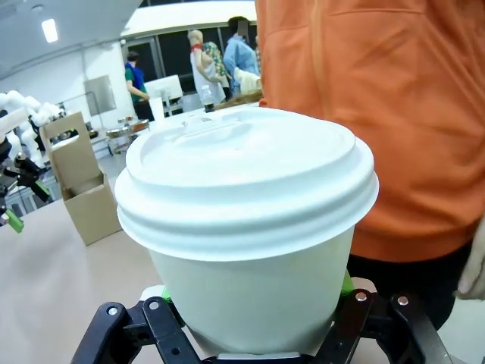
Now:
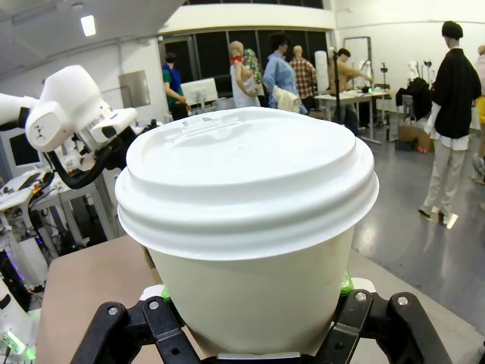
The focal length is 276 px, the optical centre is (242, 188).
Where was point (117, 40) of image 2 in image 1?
[80, 46]
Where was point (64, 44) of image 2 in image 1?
[28, 53]
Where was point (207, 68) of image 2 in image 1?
[171, 68]
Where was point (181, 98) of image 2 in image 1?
[144, 96]
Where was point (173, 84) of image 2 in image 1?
[136, 82]
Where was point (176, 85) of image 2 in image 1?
[139, 83]
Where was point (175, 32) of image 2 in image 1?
[137, 34]
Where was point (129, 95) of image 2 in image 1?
[95, 101]
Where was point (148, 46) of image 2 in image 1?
[112, 50]
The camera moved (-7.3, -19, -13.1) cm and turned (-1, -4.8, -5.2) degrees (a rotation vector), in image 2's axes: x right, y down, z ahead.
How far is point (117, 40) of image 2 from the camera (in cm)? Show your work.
Match in image 1: (80, 46)
Lens distortion: too large to triangulate
Estimated depth ≈ 515.2 cm
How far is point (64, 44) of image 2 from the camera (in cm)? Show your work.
Match in image 1: (28, 53)
Lens distortion: too large to triangulate
Estimated depth ≈ 398.1 cm
